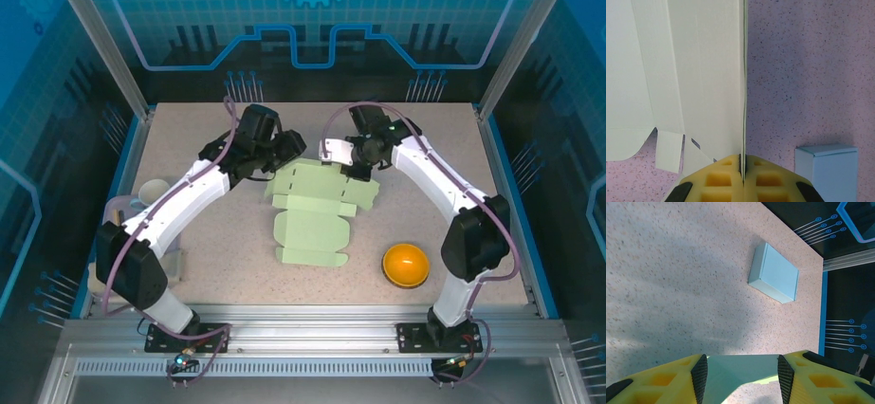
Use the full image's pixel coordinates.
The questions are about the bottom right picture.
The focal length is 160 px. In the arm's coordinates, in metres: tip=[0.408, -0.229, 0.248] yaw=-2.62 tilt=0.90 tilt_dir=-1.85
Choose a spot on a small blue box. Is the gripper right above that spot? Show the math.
Small blue box: pixel (774, 273)
Where the gripper would land: (648, 334)
Offset right in the image ≈ 0.270 m
Offset up in the image ≈ 0.145 m
Image right, in the arm's axes = (cos(yaw), sin(yaw)) = (cos(-2.62), sin(-2.62)) = (-0.867, -0.498)
Image up, in the arm's axes = (-sin(yaw), cos(yaw)) = (0.498, -0.867)
Move = offset right × image right + offset up × image up = 0.270 × (-0.867, -0.498) + 0.145 × (0.498, -0.867) = (-0.162, -0.260) m
Goal = tip + move = (0.408, -0.229) + (-0.162, -0.260) = (0.246, -0.489) m
Length of the move = √((-0.162)² + (-0.260)²) = 0.306 m
Lined up (within 0.02 m)? 0.306 ≥ 0.02, so no
